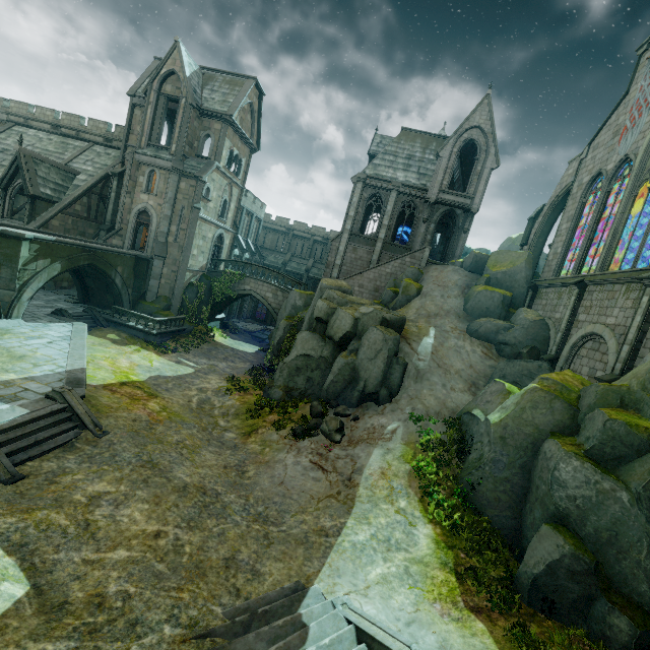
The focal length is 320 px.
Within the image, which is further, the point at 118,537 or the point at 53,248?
the point at 53,248

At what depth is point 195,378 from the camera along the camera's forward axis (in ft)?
67.7

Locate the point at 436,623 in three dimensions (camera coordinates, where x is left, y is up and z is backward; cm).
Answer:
(-274, -733, -800)

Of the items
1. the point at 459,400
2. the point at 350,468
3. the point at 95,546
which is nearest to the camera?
the point at 95,546

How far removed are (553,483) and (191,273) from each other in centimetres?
2819

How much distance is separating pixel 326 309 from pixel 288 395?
5.56 m

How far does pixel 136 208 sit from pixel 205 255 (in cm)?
650

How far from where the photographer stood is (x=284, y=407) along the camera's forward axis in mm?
17312

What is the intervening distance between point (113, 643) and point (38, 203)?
30960 mm

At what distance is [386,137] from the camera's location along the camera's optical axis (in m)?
35.4

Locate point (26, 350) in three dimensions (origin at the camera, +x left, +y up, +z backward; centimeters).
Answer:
(1378, -120, -1502)

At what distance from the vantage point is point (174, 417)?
15.0 metres

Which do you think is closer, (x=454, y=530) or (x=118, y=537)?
(x=118, y=537)

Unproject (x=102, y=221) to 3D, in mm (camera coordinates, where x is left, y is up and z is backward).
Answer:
(20760, 9600, -30266)

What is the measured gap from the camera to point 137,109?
94.2ft

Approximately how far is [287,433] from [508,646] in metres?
10.3

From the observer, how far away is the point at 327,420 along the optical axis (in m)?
15.0

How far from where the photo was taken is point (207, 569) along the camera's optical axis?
8.17 meters

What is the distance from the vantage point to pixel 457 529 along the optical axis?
10695mm

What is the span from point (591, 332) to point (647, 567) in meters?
11.5

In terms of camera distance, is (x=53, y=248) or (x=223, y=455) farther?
(x=53, y=248)

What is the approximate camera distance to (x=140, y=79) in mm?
28859

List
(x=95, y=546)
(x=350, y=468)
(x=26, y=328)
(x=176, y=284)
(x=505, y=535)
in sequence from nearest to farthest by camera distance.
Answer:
(x=95, y=546), (x=505, y=535), (x=350, y=468), (x=26, y=328), (x=176, y=284)
